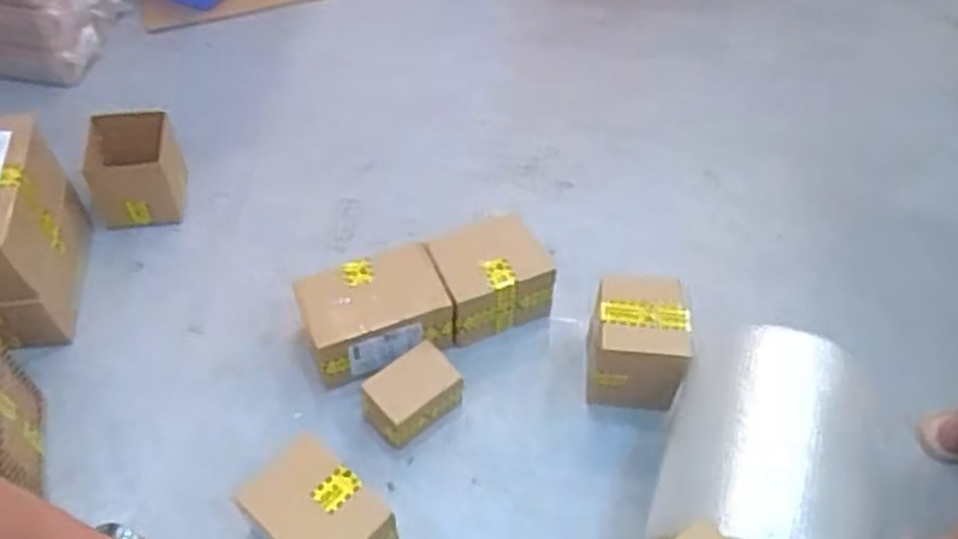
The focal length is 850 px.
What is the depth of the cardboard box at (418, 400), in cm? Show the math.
Endpoints: (370, 425), (451, 363)
Actual span ≈ 17.7 cm
Apparent span = √((451 - 370)² + (425 - 363)²) = 102 px
Distance = focal length · actual span / apparent span = 850 · 17.7 / 102 = 147.5 cm
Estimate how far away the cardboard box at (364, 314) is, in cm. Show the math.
Endpoints: (307, 337), (446, 288)
Actual span ≈ 26.6 cm
Apparent span = √((446 - 307)² + (337 - 288)²) = 147 px
Distance = focal length · actual span / apparent span = 850 · 26.6 / 147 = 153.8 cm
